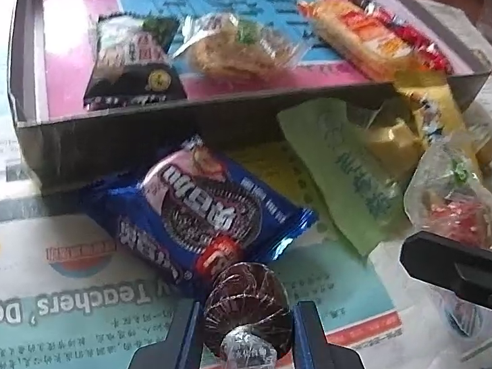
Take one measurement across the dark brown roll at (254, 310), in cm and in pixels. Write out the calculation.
Physical span ≈ 2.5 cm
Opposite edges: (203, 311), (288, 310)
Span in pixels = √((288 - 203)² + (311 - 310)²) = 85 px
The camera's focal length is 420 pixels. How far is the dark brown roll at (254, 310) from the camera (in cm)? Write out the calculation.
Depth = focal length × physical span / span in pixels = 420 × 2.5 / 85 = 12.4 cm
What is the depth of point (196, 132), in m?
0.191
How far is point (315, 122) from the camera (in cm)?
20.2
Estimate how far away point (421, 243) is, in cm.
14.1
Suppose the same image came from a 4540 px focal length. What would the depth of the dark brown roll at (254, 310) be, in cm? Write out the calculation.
Depth = focal length × physical span / span in pixels = 4540 × 2.5 / 85 = 133.5 cm
